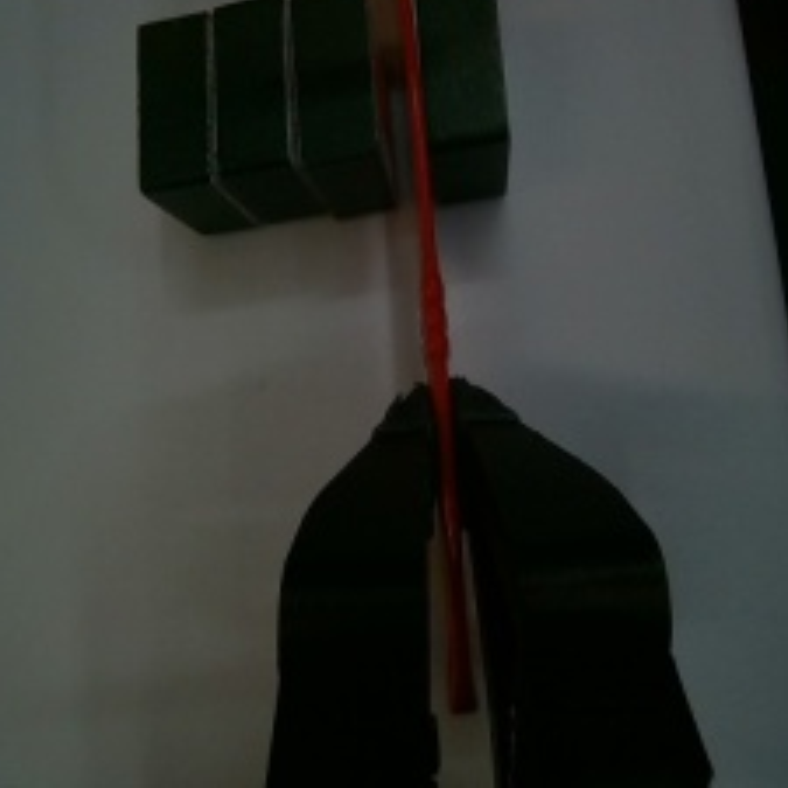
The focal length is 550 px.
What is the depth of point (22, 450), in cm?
17.7
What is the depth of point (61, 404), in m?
0.176
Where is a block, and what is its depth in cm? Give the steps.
Position in the image: (457, 19)
Edge pixels: (424, 87), (500, 79)
Size in the image = √((500 − 424)² + (87 − 79)²) = 76 px
True size ≈ 1.8 cm
Depth = focal length × true size ÷ size in the image = 550 × 1.8 ÷ 76 = 13.0 cm
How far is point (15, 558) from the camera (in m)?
0.174
